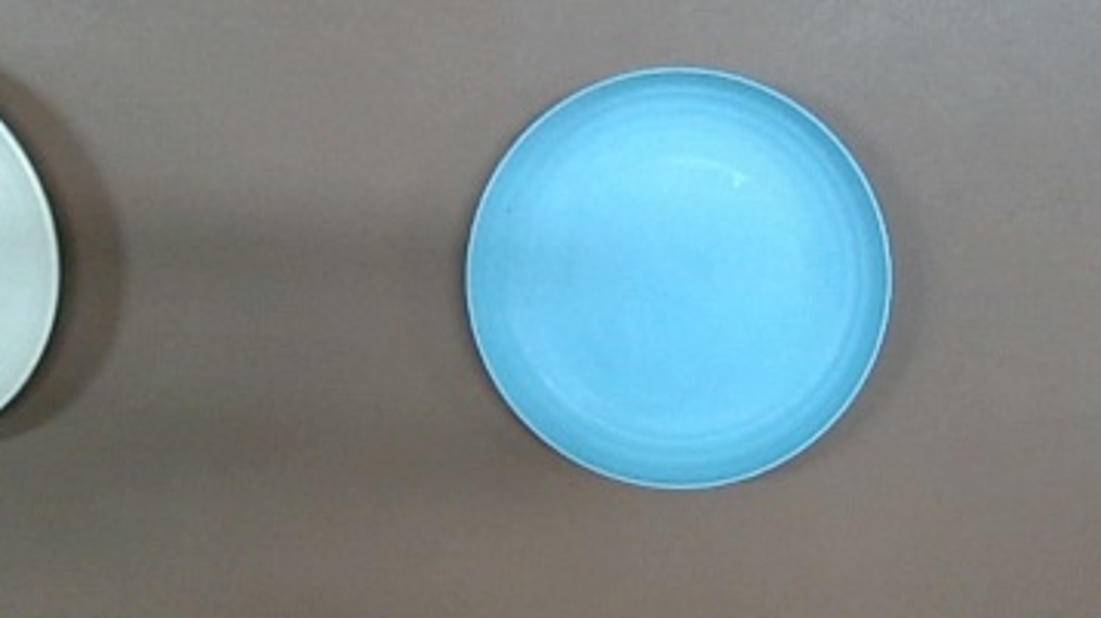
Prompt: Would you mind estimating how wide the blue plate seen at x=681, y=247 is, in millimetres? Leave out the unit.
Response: 199

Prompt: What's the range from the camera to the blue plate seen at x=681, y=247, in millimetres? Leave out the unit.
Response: 566

